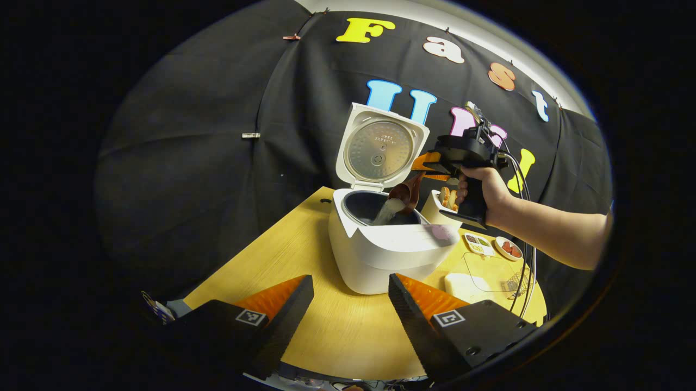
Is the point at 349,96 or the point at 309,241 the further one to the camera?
the point at 349,96

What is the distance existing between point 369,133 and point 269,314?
430mm

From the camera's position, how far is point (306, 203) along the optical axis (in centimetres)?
64.8

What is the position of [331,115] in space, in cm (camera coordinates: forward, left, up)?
(69.1, 8.6, 42.5)

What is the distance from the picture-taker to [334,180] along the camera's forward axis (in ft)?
2.689

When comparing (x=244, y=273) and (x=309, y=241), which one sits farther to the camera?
(x=309, y=241)

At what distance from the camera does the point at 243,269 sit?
0.981 feet

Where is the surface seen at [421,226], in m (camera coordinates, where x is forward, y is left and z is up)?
(0.288, -0.125, -0.054)

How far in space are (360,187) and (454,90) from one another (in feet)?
2.328

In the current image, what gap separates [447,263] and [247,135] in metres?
0.992

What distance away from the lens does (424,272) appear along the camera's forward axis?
0.305 meters

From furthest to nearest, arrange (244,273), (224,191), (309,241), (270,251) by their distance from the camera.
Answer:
(224,191) > (309,241) > (270,251) > (244,273)

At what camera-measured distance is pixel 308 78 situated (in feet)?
2.001

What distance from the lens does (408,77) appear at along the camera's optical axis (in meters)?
0.566

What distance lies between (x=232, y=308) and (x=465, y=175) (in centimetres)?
30.8

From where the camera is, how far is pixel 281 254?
380 mm

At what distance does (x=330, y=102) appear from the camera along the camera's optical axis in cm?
66.5
